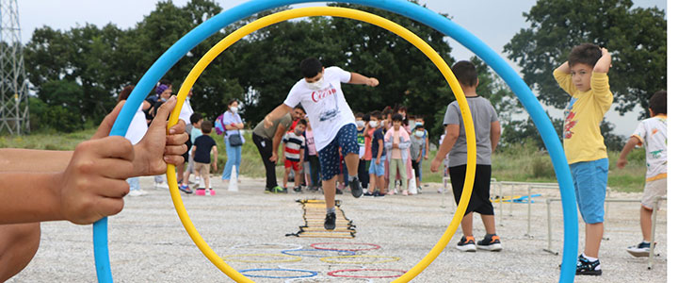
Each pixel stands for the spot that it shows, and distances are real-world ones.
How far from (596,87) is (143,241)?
4.62m

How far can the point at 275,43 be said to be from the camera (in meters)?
46.7

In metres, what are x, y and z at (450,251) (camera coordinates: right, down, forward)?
(1.12, 1.11, 6.07)

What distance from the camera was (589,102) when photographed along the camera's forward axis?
16.4 feet

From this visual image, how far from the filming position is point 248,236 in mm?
6883

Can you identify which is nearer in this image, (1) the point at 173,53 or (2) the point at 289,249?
(1) the point at 173,53

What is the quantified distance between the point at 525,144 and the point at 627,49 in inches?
639

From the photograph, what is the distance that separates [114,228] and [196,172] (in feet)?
19.1

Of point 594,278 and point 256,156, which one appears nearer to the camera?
point 594,278

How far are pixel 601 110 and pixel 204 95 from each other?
4187 cm

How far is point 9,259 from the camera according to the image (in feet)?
7.48

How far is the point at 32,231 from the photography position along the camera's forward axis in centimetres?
235

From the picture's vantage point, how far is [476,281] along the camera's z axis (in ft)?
14.7

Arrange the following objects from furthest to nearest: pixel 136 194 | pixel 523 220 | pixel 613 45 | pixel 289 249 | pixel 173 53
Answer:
pixel 613 45 > pixel 136 194 > pixel 523 220 > pixel 289 249 > pixel 173 53

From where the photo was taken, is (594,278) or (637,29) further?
(637,29)

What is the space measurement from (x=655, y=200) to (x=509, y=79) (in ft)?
11.0

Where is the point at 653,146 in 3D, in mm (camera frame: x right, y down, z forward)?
(3152, 52, 6043)

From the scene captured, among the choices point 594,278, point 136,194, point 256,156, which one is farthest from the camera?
point 256,156

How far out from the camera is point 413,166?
14.2m

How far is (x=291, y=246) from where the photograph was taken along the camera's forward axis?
6148mm

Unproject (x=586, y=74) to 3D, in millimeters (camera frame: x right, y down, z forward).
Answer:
(2070, -556, 5043)

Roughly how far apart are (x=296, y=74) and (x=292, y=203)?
117 feet

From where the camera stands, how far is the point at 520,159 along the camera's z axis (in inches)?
865
